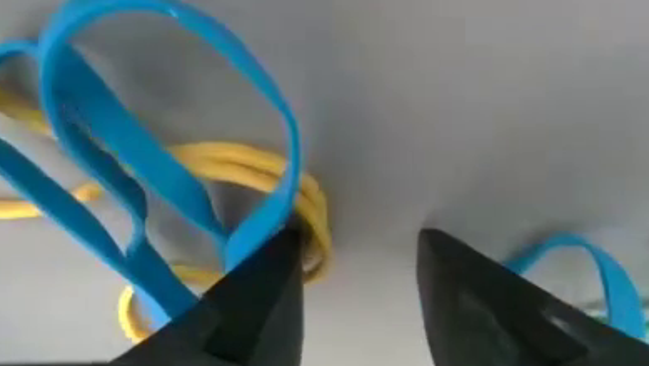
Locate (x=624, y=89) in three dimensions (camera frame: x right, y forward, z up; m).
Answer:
(0.048, 0.087, 0.015)

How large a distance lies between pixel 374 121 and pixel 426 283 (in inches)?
1.24

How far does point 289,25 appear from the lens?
0.080m

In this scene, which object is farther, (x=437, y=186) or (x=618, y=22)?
(x=437, y=186)

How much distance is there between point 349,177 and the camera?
0.332ft

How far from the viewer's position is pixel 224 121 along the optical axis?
9.1cm

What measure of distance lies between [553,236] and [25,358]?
13.7 centimetres

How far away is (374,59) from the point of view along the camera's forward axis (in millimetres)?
85

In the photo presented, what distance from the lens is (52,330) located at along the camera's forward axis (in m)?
0.136

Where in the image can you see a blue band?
(132, 142)

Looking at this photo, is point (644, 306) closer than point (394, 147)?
No

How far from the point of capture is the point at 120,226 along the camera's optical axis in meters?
0.106

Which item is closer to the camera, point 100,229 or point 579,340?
point 579,340

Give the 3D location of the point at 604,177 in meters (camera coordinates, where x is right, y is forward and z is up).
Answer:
(0.051, 0.100, 0.001)

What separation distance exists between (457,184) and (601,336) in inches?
1.65

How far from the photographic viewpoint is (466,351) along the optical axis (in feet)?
0.268

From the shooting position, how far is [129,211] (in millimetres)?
96

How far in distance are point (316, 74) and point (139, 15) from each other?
0.028m
